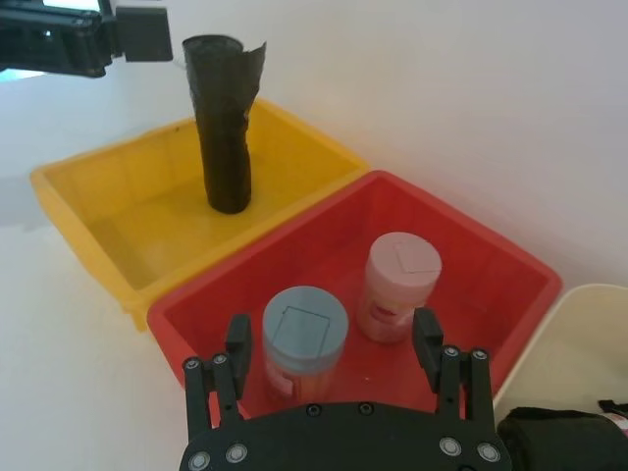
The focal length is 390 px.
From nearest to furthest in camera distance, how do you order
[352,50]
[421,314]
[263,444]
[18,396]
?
[263,444], [421,314], [18,396], [352,50]

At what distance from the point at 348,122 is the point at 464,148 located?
0.147 meters

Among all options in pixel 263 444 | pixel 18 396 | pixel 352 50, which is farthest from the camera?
pixel 352 50

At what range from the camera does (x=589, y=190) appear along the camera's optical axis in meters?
0.310

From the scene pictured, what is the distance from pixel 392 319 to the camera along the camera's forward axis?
285 millimetres

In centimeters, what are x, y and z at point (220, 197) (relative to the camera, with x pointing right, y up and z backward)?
(-9.6, 3.8, -38.8)

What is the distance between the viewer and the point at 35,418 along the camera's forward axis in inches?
9.90

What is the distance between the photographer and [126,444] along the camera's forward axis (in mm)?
243

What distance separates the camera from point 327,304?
231mm

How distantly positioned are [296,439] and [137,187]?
1.163 feet

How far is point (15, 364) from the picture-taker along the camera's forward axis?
27.5 centimetres

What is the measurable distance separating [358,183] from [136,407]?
0.819 ft

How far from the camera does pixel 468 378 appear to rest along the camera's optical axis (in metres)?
0.141

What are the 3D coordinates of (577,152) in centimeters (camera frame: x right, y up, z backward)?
(20.8, 6.6, -30.3)

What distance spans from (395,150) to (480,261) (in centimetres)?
16.5

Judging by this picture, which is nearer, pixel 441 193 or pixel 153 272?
pixel 153 272

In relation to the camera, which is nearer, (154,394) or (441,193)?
(154,394)

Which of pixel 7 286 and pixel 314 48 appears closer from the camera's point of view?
pixel 7 286

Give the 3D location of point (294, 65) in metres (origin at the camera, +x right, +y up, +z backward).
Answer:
(-0.026, 0.212, -0.477)

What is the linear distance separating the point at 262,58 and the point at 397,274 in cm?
19.2

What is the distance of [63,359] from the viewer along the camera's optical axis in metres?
0.279

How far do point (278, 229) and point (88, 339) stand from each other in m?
0.167

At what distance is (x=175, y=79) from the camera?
58.7cm
